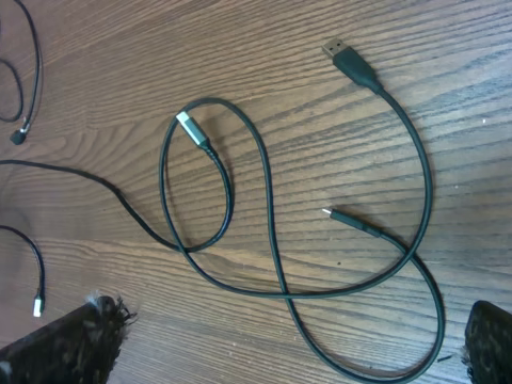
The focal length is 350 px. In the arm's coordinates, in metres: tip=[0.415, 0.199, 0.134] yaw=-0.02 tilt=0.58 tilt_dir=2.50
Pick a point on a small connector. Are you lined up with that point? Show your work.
Small connector: pixel (190, 126)
Where the gripper would land: (405, 225)
Gap right in the picture ≈ -0.177 m
Gap up in the picture ≈ 0.067 m
Picture right, in the arm's axes = (cos(yaw), sin(yaw)) = (cos(-0.02), sin(-0.02)) = (1.000, -0.020)
Picture up, in the arm's axes = (-sin(yaw), cos(yaw)) = (0.020, 1.000)
Move = gap right × picture right + gap up × picture up = -0.177 × (1.000, -0.020) + 0.067 × (0.020, 1.000) = (-0.176, 0.071) m
New position = tip + move = (0.415, 0.199) + (-0.176, 0.071) = (0.239, 0.270) m
Distance to move = √((-0.176)² + 0.071²) = 0.190 m
Lined up (within 0.02 m)? 0.190 ≥ 0.02, so no
